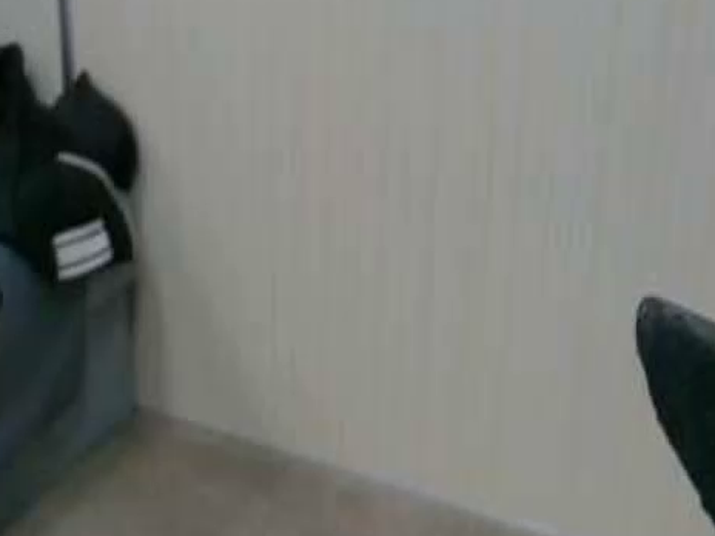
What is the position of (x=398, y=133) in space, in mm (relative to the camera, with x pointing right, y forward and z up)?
(46, 933, 120)

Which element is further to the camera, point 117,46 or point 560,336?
point 117,46

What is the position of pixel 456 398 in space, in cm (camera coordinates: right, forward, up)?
(12.2, 96.6, -12.5)

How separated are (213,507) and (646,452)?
527mm

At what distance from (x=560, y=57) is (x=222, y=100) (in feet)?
1.397

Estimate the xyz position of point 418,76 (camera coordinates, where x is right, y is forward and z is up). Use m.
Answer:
(0.067, 0.911, 0.166)

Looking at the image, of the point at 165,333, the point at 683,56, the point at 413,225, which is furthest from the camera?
the point at 165,333

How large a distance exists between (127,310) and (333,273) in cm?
33.1

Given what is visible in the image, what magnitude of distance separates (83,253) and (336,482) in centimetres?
41.0

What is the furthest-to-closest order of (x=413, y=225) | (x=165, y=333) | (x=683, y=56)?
(x=165, y=333) → (x=413, y=225) → (x=683, y=56)

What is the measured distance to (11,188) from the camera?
0.921 metres

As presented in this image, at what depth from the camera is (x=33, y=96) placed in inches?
42.47

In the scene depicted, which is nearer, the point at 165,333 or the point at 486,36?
the point at 486,36

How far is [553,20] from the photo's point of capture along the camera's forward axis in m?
0.850

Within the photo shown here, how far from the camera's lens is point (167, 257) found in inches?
42.97

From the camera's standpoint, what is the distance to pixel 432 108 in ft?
2.994

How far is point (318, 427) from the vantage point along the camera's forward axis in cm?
104.9

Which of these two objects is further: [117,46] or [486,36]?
[117,46]

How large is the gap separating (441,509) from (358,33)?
464 millimetres

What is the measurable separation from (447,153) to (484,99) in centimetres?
6.3

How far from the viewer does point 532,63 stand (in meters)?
0.865

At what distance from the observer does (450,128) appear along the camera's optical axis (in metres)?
0.909

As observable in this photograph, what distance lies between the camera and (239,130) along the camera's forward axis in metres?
1.010
